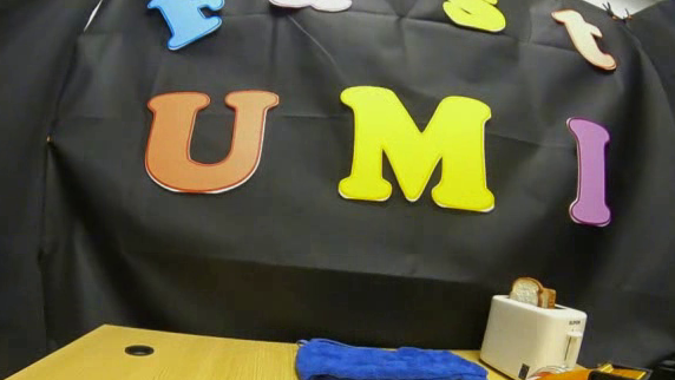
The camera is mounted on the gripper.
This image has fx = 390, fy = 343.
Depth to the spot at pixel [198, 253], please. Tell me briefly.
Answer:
About 719 mm.
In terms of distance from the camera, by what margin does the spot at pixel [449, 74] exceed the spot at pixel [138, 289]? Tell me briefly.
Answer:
The spot at pixel [449, 74] is 164 mm farther back.
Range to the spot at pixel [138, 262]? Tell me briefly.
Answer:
I'd estimate 708 mm.
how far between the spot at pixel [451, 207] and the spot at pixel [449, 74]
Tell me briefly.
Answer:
They're about 373 mm apart.
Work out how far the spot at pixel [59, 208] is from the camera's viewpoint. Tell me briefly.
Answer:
706 mm from the camera.
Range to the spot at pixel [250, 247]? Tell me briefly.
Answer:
The spot at pixel [250, 247] sits about 733 mm away.
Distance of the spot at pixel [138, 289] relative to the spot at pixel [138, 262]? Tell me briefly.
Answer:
I'd say 70 mm.
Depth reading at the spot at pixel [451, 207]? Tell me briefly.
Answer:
783 mm from the camera.
